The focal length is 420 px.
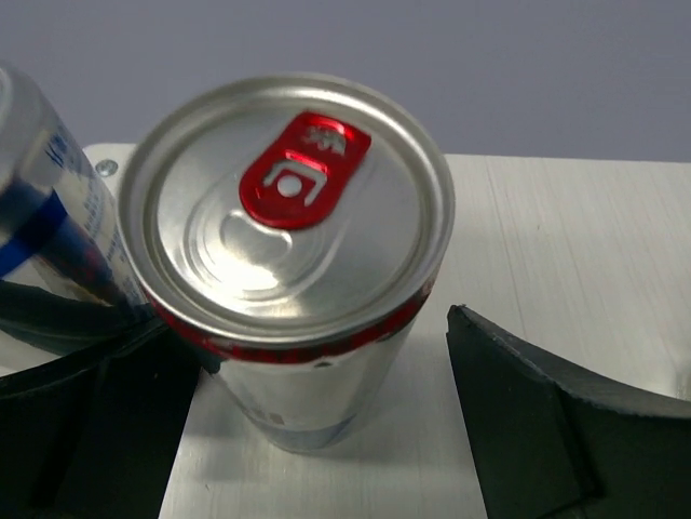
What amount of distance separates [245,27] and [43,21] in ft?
0.522

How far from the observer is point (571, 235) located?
0.228 metres

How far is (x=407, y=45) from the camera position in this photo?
339 millimetres

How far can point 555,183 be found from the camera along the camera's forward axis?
0.246 meters

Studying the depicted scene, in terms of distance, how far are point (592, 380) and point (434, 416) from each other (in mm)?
105

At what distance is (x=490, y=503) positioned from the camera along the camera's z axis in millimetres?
107

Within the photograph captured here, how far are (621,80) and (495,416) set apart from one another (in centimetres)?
37.1

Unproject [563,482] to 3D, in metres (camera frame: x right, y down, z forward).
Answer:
(0.038, 0.038, 0.072)

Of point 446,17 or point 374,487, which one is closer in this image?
point 374,487

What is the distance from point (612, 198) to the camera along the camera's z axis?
24.3 centimetres

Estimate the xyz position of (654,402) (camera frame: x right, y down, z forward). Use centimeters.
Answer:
(5.0, 2.2, 6.7)

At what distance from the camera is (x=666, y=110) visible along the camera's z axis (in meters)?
0.360

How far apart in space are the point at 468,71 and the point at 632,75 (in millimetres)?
137

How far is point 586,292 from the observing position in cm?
21.1

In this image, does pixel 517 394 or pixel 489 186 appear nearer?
pixel 517 394

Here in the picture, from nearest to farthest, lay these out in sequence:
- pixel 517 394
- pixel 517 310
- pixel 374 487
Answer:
1. pixel 517 394
2. pixel 374 487
3. pixel 517 310

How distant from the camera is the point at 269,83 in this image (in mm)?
86

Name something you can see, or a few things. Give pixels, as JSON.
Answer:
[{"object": "red-tabbed can", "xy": [286, 205]}, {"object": "blue-marked can", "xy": [42, 205]}]
